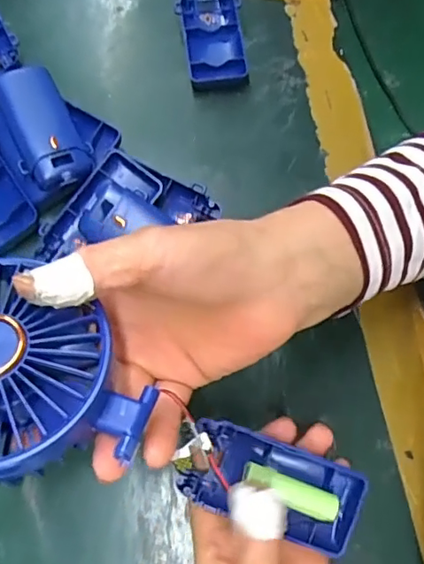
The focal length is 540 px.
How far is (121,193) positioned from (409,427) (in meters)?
0.231

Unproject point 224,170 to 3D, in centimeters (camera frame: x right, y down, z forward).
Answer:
(0.9, -8.0, 38.7)

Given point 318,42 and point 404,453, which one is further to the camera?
point 318,42

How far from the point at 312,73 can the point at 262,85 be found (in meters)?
0.039

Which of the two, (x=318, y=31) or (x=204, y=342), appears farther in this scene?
(x=318, y=31)

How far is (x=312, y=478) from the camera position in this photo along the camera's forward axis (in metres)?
0.279

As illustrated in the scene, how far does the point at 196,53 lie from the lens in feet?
1.399

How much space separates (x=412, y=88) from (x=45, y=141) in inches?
51.41

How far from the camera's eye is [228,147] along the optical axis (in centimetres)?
39.7

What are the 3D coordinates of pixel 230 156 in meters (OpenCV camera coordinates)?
(0.013, -0.091, 0.392)

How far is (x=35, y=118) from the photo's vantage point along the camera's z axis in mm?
370

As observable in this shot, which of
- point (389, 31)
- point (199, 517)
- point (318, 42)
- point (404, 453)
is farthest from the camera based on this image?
point (389, 31)

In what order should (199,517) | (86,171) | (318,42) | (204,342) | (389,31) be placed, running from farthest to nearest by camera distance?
(389,31) → (318,42) → (86,171) → (199,517) → (204,342)

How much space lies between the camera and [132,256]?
0.202 m

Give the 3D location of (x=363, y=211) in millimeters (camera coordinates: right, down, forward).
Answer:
(70, -33, 253)

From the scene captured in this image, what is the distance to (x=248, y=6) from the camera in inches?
17.89

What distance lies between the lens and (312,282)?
0.232m

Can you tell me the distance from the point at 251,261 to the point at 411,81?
4.628 feet

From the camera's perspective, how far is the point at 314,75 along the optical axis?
1.377ft

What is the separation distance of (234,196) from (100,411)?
0.217 metres

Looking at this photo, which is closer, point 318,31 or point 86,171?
point 86,171

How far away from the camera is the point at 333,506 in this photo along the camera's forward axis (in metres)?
0.272

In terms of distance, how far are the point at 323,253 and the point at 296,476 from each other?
12.0 cm
